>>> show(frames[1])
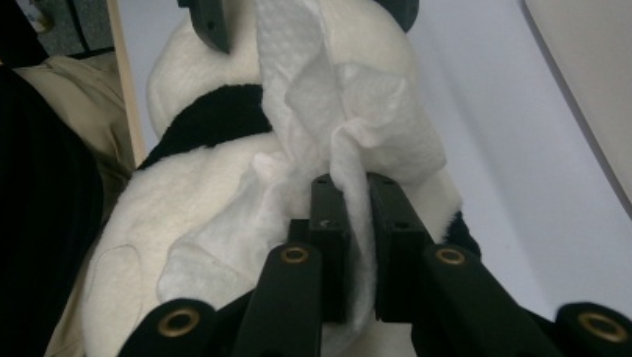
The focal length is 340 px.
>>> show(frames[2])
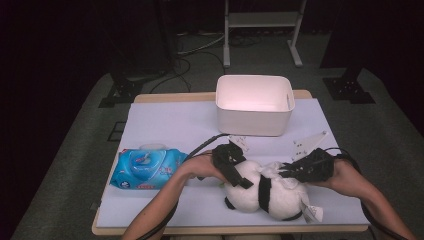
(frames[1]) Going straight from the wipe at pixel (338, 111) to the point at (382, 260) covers 5.4 centimetres.
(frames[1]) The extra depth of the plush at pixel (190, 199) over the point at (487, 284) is 6.2 centimetres.
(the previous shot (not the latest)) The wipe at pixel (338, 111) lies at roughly 11.4 centimetres from the camera.
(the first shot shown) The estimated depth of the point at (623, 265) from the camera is 22.0 centimetres.
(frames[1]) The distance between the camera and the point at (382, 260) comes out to 8.1 centimetres.
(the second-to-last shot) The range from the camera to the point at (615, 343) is 5.0 centimetres.
